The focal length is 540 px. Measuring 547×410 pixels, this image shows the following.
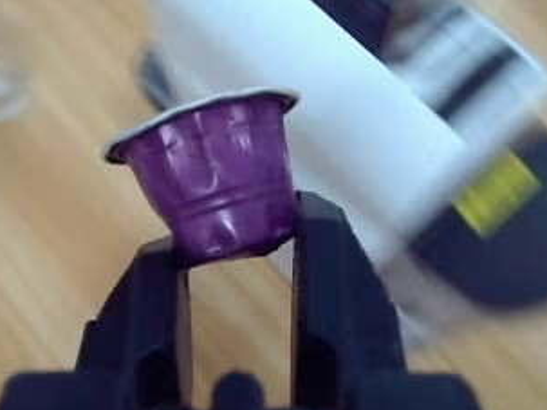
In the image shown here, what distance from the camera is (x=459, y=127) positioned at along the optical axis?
22.8 centimetres

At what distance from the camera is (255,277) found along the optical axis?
0.42m

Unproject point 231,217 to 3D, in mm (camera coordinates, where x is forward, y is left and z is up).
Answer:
(105, 8, -3)

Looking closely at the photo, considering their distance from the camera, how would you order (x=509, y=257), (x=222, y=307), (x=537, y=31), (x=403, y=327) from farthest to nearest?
(x=537, y=31), (x=222, y=307), (x=403, y=327), (x=509, y=257)

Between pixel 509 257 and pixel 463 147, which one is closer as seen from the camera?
pixel 463 147

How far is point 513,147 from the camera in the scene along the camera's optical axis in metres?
0.29

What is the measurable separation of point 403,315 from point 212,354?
14.7 cm

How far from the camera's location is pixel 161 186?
106 mm

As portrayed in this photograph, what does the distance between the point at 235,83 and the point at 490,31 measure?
12.3cm

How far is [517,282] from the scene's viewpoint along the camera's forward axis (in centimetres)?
25.6

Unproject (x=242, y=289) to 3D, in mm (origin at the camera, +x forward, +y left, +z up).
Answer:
(411, 24, -66)

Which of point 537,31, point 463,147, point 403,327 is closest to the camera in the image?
point 463,147

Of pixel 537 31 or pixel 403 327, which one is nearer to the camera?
pixel 403 327

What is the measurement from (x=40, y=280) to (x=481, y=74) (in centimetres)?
32.9

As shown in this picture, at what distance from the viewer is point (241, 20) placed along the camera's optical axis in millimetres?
266

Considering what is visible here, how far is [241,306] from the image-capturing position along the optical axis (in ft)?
1.33

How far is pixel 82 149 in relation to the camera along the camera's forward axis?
44.7cm

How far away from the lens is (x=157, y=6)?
0.31m

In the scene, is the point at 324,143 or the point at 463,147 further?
the point at 324,143

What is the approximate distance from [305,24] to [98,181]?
0.25 m

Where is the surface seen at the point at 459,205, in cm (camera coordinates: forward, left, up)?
(26.9, -9.0, 0.0)
